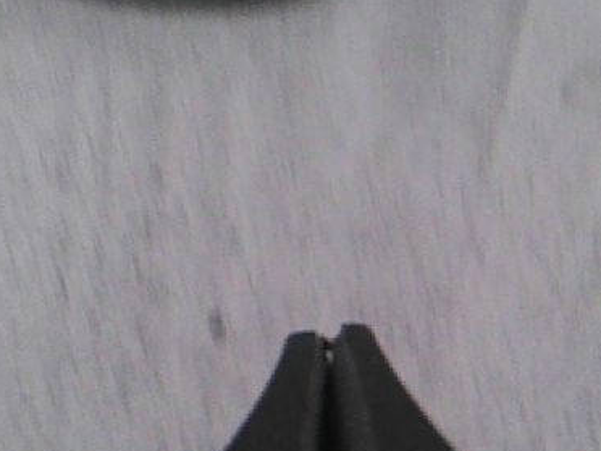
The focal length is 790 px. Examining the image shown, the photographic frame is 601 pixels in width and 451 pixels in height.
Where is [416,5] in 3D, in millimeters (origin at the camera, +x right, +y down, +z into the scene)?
(60, -114, 403)

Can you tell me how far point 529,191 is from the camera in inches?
10.67

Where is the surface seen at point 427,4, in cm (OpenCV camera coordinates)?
(6.6, -11.6, 40.6)

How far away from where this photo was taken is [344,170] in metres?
0.271

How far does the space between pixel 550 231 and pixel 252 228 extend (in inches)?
3.76

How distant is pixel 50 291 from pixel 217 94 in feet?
0.397

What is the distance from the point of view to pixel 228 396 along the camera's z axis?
19.0 cm

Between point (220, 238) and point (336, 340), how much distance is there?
129 millimetres

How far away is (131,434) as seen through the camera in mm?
180

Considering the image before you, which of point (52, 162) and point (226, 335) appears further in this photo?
point (52, 162)

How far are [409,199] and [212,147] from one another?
0.233ft

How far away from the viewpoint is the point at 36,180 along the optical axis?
251 millimetres

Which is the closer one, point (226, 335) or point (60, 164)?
point (226, 335)

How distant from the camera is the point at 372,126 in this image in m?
0.298

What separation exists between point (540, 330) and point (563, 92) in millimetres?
154

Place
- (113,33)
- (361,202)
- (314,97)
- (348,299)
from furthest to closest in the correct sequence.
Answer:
(113,33) > (314,97) > (361,202) > (348,299)

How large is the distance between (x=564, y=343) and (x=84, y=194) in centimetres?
14.8

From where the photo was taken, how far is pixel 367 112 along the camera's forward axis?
307mm

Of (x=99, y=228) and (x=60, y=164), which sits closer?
(x=99, y=228)

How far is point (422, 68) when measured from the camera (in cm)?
34.3

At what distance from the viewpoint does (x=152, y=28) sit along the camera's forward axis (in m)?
0.351

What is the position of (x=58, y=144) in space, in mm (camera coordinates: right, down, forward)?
(-81, -27, 269)

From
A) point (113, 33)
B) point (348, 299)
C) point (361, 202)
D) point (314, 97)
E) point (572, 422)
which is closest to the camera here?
point (572, 422)
